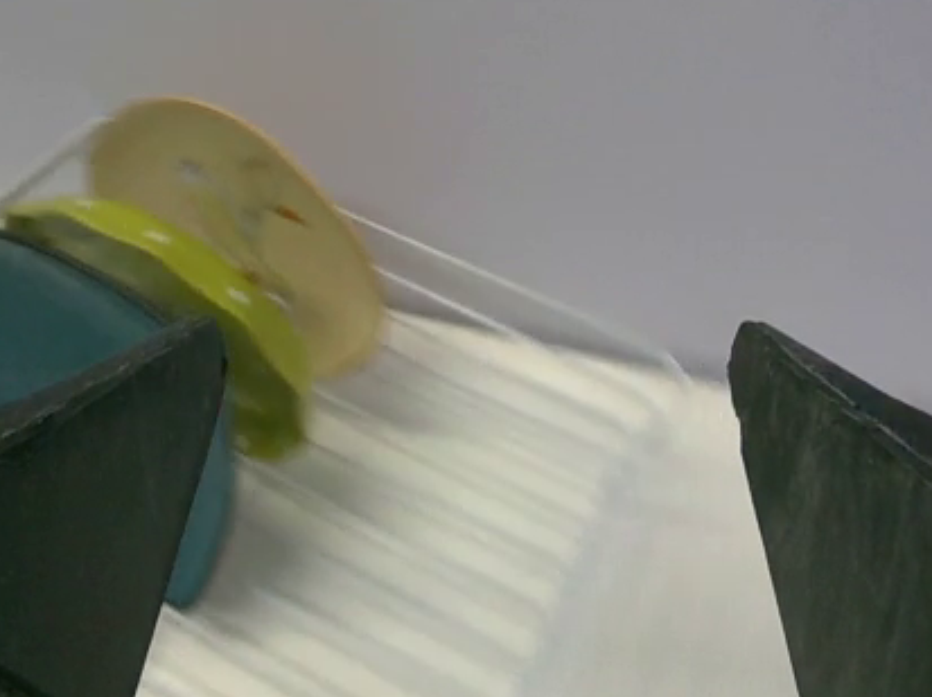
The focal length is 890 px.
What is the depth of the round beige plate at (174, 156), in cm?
47.3
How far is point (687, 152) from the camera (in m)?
0.490
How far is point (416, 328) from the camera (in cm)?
62.3
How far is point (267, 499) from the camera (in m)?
0.527
